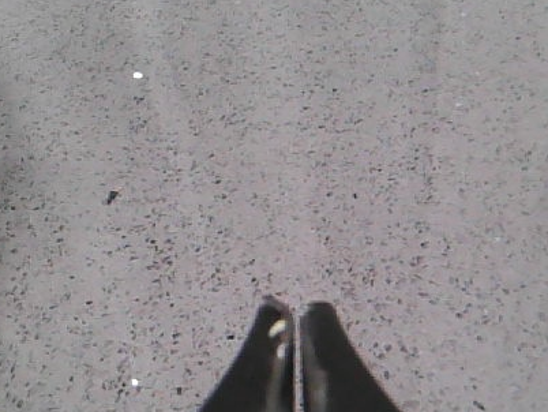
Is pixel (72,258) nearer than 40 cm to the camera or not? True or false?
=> true
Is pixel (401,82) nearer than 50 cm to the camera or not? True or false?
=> true
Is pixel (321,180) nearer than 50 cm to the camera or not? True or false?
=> true
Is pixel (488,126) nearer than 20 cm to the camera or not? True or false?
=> false
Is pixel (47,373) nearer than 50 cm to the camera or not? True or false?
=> true
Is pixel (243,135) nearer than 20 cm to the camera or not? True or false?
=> false
